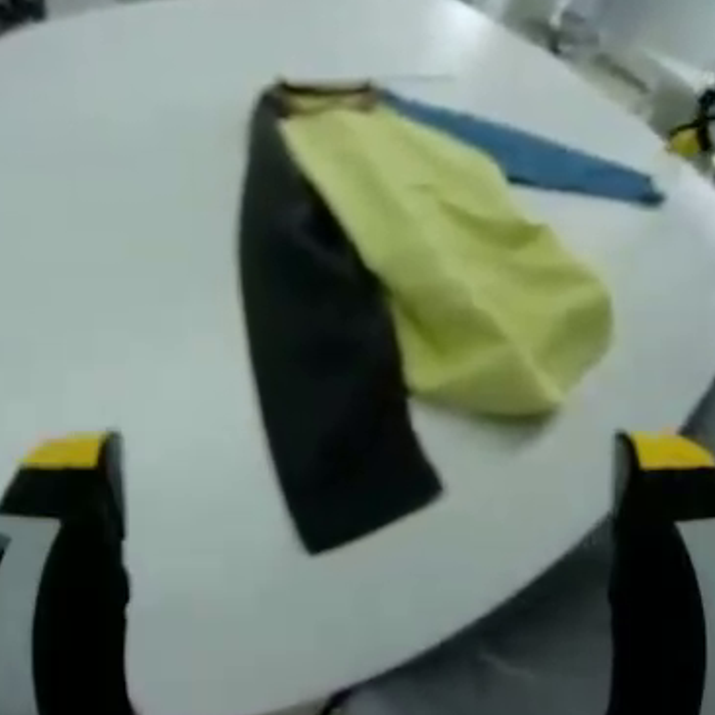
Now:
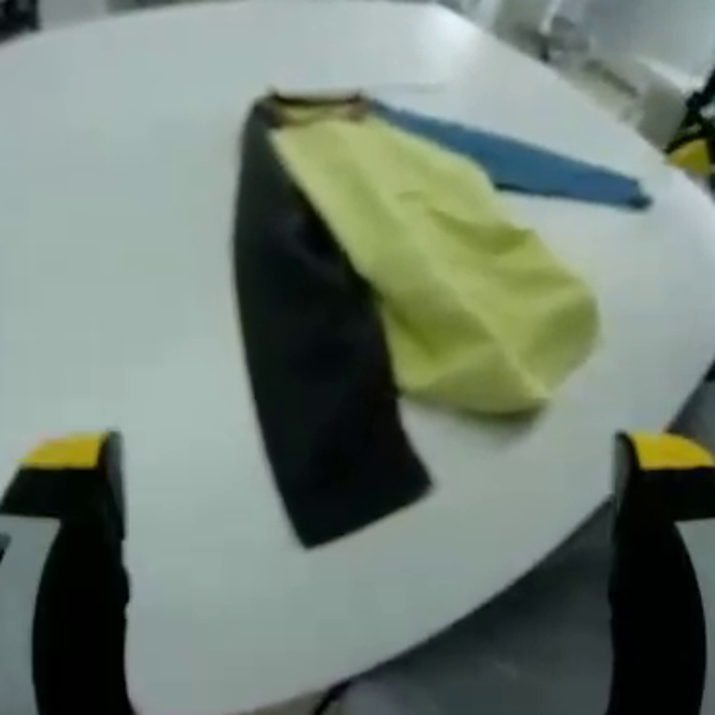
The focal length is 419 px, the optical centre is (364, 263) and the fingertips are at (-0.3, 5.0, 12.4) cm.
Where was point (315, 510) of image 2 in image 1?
[320, 512]
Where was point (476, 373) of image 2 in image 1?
[490, 374]
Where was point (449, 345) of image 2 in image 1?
[461, 344]
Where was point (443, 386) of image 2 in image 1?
[455, 388]
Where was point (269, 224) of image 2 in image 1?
[276, 215]
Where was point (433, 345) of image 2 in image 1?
[444, 344]
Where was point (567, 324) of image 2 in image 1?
[582, 323]
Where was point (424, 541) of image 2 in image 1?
[432, 546]
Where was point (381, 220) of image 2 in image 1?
[390, 212]
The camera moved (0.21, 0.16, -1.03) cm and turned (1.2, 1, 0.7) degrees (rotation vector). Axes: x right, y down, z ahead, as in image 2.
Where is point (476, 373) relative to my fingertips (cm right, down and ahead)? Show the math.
Match in image 1: (490, 374)
Lens distortion: small
Without the rotation = (490, 374) rotated by (-1.2, -1, -0.7) degrees = (484, 381)
Shift in x = 484 - 476 = 8 px, too small to triangulate
Depth by eye ≈ 25.9 cm
Right of the camera ≈ 7.3 cm
Down from the camera ≈ 7.2 cm
Offset = (right, down, depth) - fingertips = (7.3, 7.2, 25.9) - (-0.3, 5.0, 12.4) = (7.6, 2.2, 13.5) cm
Between the fingers? no
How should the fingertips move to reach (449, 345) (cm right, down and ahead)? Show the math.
Match in image 1: (461, 344)
Lens distortion: small
Without the rotation = (461, 344) rotated by (-1.2, -1, -0.7) degrees = (455, 352)
Shift in y = 352 - 345 = 7 px, too small to triangulate
Depth by eye ≈ 27.5 cm
Right of the camera ≈ 5.7 cm
Down from the camera ≈ 5.6 cm
Offset = (right, down, depth) - fingertips = (5.7, 5.6, 27.5) - (-0.3, 5.0, 12.4) = (6.0, 0.6, 15.1) cm
Between the fingers? no
